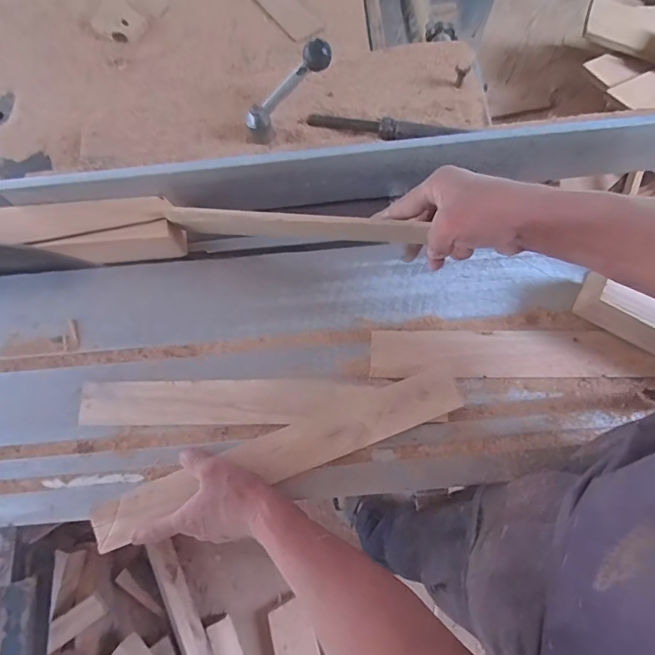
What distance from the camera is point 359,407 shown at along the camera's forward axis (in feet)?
1.643

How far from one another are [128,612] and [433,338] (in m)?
1.235

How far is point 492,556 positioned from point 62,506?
47.8 centimetres

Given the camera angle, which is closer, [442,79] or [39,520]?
[39,520]

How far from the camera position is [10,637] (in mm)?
506

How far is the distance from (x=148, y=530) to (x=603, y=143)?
667 mm

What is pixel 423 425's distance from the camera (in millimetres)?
504

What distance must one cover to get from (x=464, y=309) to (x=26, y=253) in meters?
0.543

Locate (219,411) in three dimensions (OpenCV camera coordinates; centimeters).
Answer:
(-12.5, 9.8, 51.5)

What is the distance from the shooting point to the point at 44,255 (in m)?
0.560

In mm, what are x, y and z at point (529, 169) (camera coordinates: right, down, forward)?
(257, -200, 553)

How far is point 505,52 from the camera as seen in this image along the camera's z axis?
1735mm

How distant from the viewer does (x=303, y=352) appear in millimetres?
528

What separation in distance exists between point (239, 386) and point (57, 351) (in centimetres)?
23.4

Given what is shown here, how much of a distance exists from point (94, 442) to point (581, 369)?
1.897ft

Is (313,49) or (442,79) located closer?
(313,49)

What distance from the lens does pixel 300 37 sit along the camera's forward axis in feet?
2.252

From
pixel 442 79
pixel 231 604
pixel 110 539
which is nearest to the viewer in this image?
pixel 110 539

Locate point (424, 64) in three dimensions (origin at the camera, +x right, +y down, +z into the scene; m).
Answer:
(0.129, -0.347, 0.586)

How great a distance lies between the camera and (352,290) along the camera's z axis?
561 millimetres

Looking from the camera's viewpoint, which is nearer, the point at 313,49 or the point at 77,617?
the point at 313,49

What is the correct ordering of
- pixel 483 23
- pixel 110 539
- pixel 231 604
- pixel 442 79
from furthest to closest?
pixel 231 604, pixel 483 23, pixel 442 79, pixel 110 539

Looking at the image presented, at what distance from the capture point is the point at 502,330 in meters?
0.532
